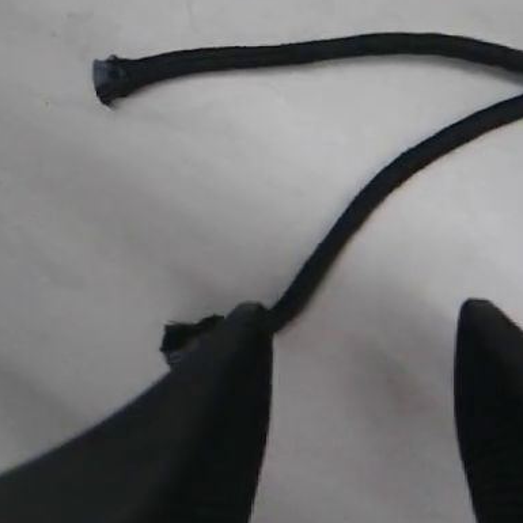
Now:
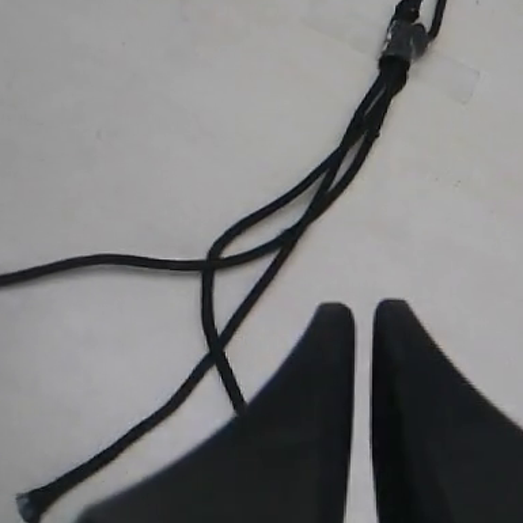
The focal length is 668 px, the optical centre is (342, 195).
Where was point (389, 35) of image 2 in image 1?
out of view
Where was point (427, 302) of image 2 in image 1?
out of view
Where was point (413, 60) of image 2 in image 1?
out of view
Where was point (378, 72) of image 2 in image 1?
out of view
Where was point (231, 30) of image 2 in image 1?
out of view
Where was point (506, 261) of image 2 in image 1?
out of view
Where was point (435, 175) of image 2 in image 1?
out of view
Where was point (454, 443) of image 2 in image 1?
on the gripper
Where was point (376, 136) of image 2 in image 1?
out of view
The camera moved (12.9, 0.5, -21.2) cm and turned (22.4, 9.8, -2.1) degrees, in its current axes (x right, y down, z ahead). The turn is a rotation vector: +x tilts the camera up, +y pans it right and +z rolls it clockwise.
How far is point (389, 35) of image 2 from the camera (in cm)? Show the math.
In image 1: out of view, so can't triangulate
Depth by eye ≈ 50.3 cm
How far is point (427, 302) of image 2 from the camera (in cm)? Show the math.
In image 1: out of view, so can't triangulate
Depth by eye ≈ 42.4 cm
